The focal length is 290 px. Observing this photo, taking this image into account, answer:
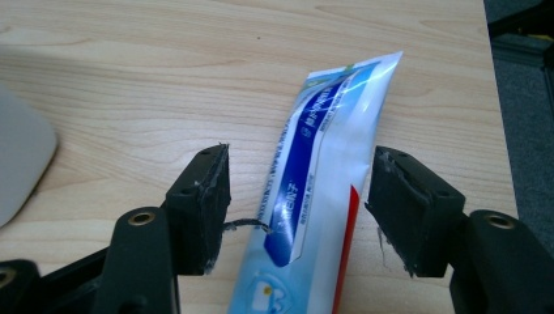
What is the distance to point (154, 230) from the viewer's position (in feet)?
0.210

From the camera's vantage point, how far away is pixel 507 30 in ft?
3.022

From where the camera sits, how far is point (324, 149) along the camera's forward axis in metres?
0.131

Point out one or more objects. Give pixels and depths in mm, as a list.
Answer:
- toothpaste tube [320,196]: 120 mm

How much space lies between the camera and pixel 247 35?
0.651ft

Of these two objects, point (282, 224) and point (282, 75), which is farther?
point (282, 75)

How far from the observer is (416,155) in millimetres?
156

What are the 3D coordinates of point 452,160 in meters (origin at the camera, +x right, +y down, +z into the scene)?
(0.096, 0.002, 0.155)

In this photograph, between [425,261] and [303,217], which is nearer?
[425,261]

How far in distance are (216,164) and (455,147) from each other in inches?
5.40

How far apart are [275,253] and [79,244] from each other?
0.104 m

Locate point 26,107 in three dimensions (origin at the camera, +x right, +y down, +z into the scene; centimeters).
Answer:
(-12.7, -2.5, 14.3)

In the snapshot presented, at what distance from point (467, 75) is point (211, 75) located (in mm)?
164

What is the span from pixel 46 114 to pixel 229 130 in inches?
4.52

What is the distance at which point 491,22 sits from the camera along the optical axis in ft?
3.048

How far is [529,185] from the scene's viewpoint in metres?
0.782

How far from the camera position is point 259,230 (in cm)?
11.0

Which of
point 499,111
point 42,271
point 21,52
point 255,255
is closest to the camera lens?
point 255,255
